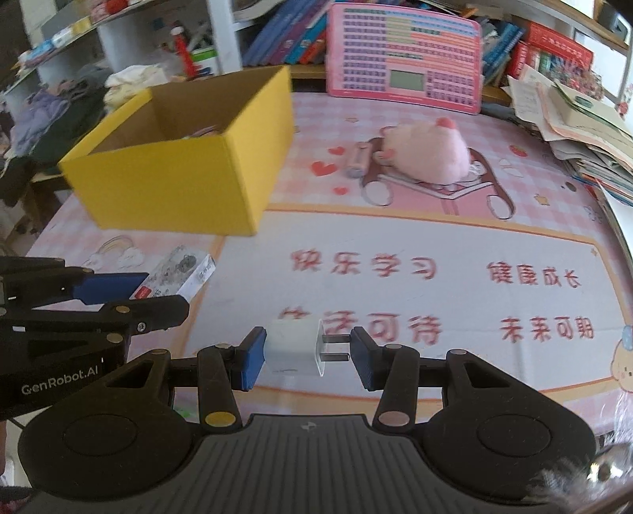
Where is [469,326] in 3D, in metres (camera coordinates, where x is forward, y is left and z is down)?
(0.225, -0.142, 0.055)

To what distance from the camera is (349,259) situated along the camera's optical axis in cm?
27.8

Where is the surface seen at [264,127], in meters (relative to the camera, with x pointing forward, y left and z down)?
(0.290, 0.044, -0.145)

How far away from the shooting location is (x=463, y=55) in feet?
1.376

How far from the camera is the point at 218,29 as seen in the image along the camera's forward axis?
1.495 feet

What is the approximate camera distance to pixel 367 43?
456mm

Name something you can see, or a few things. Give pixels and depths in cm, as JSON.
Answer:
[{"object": "white plastic plug-in charger", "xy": [293, 350], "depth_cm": 12.9}]

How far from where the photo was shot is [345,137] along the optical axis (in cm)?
41.9

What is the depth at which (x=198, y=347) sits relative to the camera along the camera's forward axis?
0.233m

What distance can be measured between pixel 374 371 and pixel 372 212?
9.64 inches

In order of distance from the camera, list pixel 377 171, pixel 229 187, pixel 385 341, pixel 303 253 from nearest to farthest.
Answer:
pixel 385 341 → pixel 229 187 → pixel 303 253 → pixel 377 171

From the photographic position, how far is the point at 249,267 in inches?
11.02

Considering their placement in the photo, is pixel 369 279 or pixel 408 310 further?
pixel 369 279

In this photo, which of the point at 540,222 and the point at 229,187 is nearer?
the point at 229,187

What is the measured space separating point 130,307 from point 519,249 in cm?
36.0

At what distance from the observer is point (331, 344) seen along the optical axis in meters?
0.148

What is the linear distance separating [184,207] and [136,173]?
0.063m

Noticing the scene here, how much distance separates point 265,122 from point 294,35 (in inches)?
16.92
